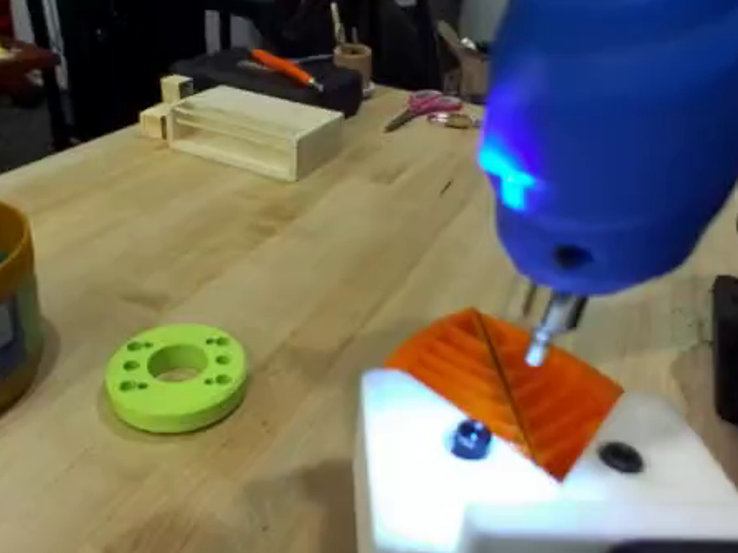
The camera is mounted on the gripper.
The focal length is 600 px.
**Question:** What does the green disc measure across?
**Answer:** Approx. 0.085 meters

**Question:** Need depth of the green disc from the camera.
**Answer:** Approx. 0.394 meters

